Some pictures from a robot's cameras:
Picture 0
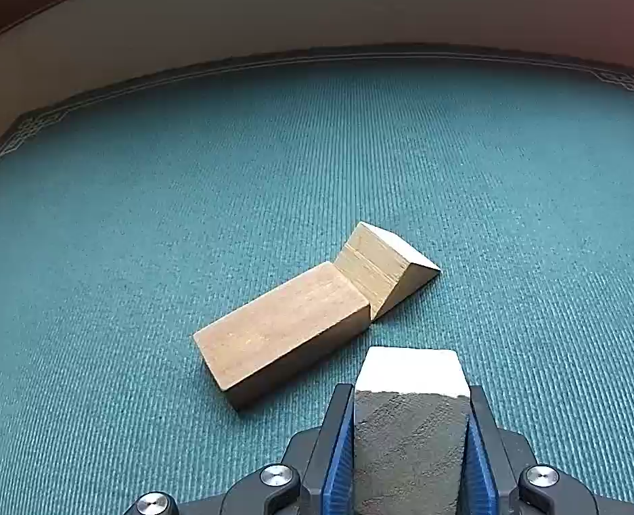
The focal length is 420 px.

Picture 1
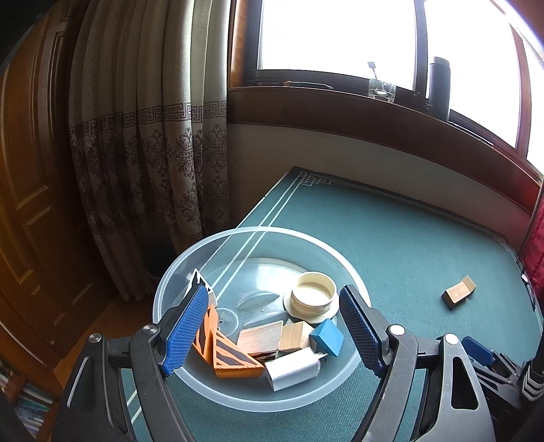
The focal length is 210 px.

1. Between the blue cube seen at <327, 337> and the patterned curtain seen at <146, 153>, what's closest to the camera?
blue cube
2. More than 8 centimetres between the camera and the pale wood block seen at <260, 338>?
Yes
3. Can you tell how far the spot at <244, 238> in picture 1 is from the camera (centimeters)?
29.0
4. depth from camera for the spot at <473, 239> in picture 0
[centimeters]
18.1
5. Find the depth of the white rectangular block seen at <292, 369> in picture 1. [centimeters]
14.3
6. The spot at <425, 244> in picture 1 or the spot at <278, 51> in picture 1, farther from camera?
spot at <278, 51> in picture 1
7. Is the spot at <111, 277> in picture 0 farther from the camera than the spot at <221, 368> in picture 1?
Yes
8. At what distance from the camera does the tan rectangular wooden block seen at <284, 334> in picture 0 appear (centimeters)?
13.9
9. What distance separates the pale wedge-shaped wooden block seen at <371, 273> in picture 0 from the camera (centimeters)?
15.6
